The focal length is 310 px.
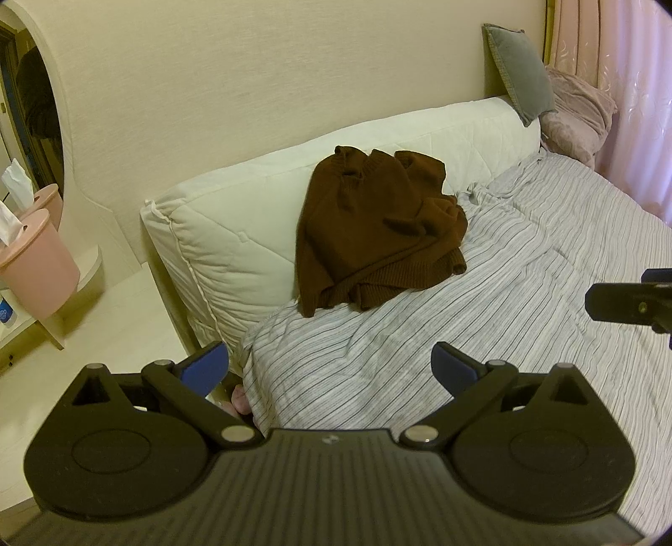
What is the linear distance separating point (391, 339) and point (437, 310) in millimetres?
104

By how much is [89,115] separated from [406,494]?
60.5cm

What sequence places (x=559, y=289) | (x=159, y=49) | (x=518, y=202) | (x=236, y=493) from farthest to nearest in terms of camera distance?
(x=518, y=202), (x=559, y=289), (x=159, y=49), (x=236, y=493)

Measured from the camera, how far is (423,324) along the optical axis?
1.719 feet

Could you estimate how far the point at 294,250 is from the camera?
1.860ft

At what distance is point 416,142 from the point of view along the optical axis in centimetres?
66.1

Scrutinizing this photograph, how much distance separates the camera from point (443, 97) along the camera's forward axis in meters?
0.85

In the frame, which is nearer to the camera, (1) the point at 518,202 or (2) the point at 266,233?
(2) the point at 266,233

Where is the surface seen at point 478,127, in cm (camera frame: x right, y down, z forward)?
(43.2, -41.5, 77.4)

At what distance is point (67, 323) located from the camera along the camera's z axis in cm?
48.2

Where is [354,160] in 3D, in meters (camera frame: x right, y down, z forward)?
(0.042, -0.197, 0.540)

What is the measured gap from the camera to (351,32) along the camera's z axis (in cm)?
56.2

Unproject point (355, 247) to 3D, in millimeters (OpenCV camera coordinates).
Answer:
(41, -38, 543)

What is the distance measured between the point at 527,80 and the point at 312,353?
1270 millimetres

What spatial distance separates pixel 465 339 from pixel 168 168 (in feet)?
2.06

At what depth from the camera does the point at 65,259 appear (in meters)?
0.40

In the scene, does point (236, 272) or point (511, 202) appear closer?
point (236, 272)

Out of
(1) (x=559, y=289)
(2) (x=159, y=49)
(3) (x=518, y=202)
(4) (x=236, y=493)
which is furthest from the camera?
(3) (x=518, y=202)

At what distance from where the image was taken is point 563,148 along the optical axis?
1037 millimetres

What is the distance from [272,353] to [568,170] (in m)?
1.27

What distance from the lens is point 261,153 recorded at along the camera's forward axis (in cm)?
61.6

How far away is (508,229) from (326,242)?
1.574 feet
